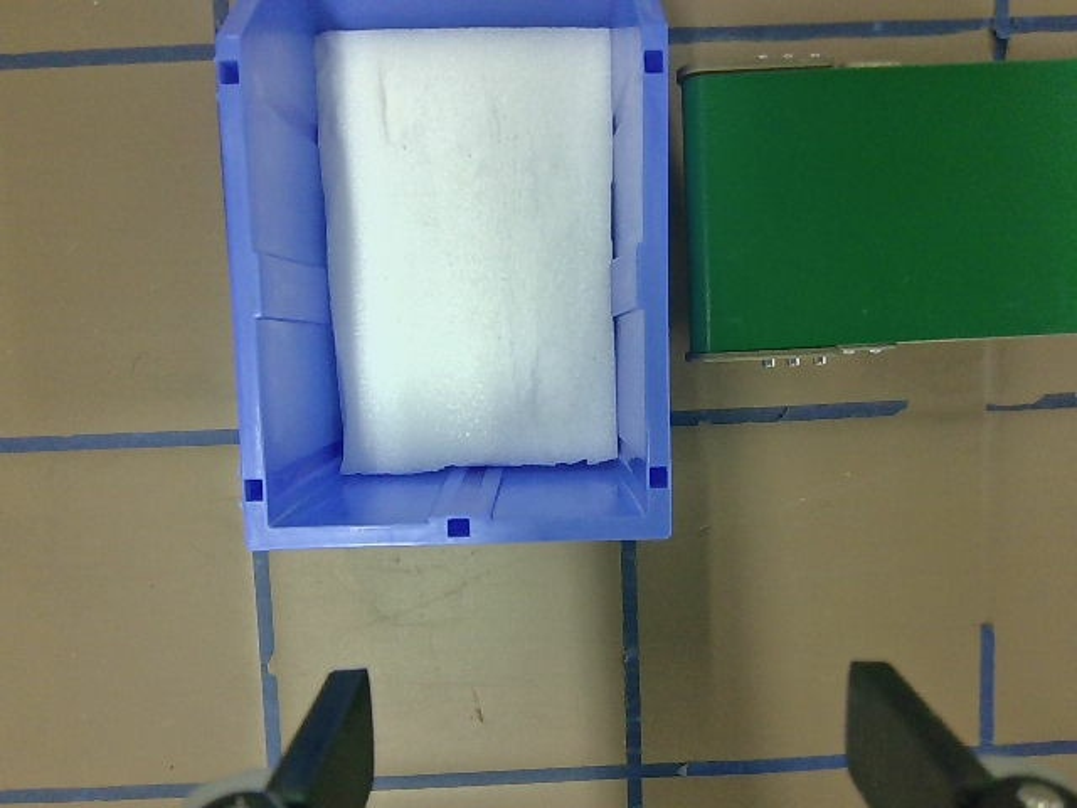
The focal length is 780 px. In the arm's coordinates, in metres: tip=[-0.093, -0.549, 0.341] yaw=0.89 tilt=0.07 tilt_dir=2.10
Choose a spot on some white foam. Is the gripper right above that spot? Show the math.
White foam: pixel (465, 138)
Where the gripper would land: (559, 499)
Gap right in the image ≈ -0.048 m
Gap up in the image ≈ 0.203 m
Image right, in the arm's axes = (cos(yaw), sin(yaw)) = (cos(0.89), sin(0.89)) = (0.629, 0.777)
Image up, in the arm's axes = (-sin(yaw), cos(yaw)) = (-0.777, 0.629)
Move = gap right * image right + gap up * image up = -0.048 * (0.629, 0.777) + 0.203 * (-0.777, 0.629) = (-0.188, 0.090) m
Goal = tip + move = (-0.093, -0.549) + (-0.188, 0.090) = (-0.281, -0.459) m
Length of the move = sqrt((-0.188)^2 + 0.090^2) = 0.208 m
Lined up (within 0.02 m)? 0.208 >= 0.02, so no
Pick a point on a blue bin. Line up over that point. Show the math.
Blue bin: pixel (300, 504)
Where the gripper would land: (559, 499)
Gap right in the image ≈ -0.134 m
Gap up in the image ≈ 0.000 m
Image right, in the arm's axes = (cos(yaw), sin(yaw)) = (cos(0.89), sin(0.89)) = (0.629, 0.777)
Image up, in the arm's axes = (-sin(yaw), cos(yaw)) = (-0.777, 0.629)
Move = gap right * image right + gap up * image up = -0.134 * (0.629, 0.777) + 0.000 * (-0.777, 0.629) = (-0.084, -0.104) m
Goal = tip + move = (-0.093, -0.549) + (-0.084, -0.104) = (-0.177, -0.653) m
Length of the move = sqrt((-0.084)^2 + (-0.104)^2) = 0.134 m
Lined up already (within 0.02 m)? 0.134 >= 0.02, so no
